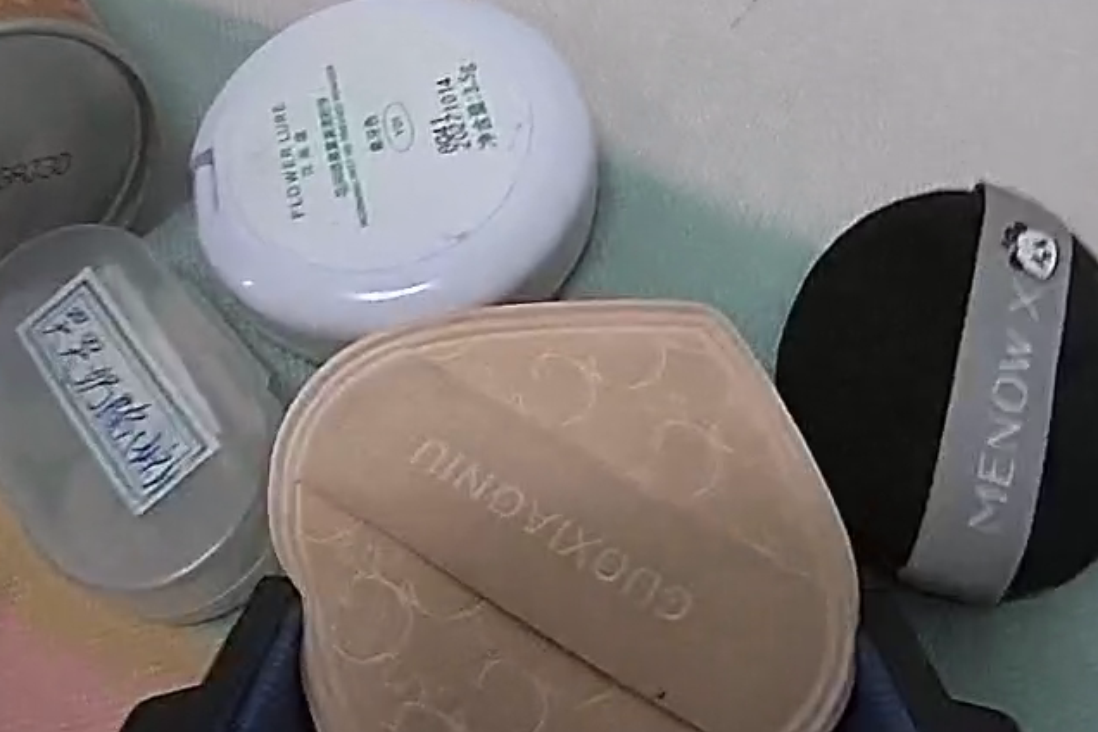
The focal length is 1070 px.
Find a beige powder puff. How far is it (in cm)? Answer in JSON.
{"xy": [568, 567], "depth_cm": 11.1}
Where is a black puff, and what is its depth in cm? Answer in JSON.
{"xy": [974, 403], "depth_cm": 12.1}
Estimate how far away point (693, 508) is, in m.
0.114
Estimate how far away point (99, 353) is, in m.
0.128
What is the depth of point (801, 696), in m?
0.104
